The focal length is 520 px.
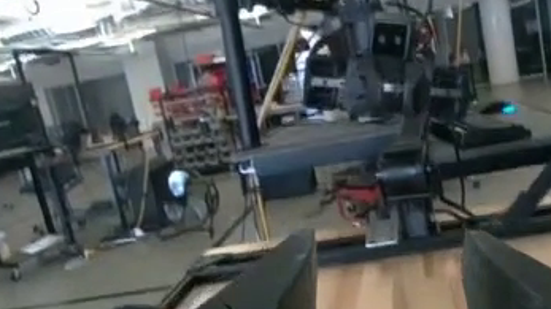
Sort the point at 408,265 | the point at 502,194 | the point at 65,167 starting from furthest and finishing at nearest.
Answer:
1. the point at 65,167
2. the point at 502,194
3. the point at 408,265

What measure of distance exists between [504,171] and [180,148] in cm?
310.2

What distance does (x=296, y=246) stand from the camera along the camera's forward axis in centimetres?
9.7

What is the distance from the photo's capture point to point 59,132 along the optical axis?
4.029 meters

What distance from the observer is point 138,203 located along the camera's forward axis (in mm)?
3619

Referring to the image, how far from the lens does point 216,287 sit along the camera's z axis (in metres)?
0.808

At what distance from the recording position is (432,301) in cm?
57.8

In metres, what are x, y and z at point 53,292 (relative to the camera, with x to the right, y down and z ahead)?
(-1.248, 0.788, 3.087)

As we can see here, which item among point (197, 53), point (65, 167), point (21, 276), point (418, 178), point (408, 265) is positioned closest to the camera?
point (408, 265)

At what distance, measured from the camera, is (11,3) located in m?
4.561

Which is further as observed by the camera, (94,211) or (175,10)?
(175,10)

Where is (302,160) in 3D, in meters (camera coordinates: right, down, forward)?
(0.059, 0.014, 1.072)

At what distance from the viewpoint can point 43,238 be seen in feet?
12.423

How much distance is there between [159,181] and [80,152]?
0.664 m

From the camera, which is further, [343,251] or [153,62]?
[153,62]

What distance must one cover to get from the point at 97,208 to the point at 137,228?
1.512 ft

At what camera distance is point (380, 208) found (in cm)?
82.2

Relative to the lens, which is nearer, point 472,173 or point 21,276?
point 472,173

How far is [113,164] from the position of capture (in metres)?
3.672

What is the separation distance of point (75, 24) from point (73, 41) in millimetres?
151

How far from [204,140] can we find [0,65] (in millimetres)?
2192

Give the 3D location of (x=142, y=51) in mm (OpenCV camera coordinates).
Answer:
(-1141, -897, 4686)

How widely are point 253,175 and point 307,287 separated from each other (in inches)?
41.63
